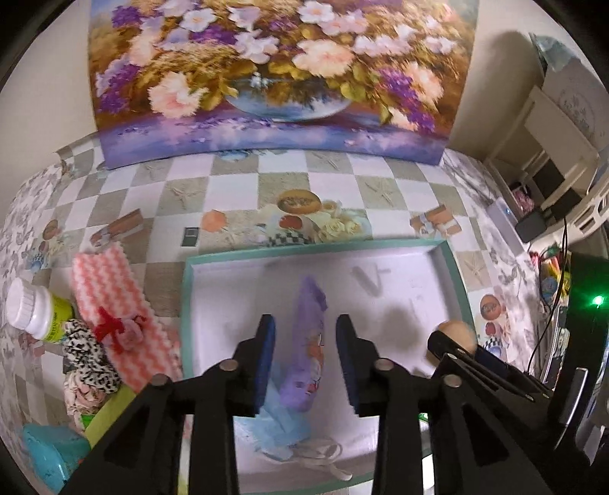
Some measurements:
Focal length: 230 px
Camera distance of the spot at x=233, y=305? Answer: 21.5 centimetres.
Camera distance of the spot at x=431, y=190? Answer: 32.3 centimetres.
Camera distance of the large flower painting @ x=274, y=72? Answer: 22.8 centimetres.
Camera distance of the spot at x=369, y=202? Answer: 29.3 centimetres.
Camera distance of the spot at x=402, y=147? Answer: 32.9 centimetres.
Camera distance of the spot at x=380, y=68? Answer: 22.9 centimetres.
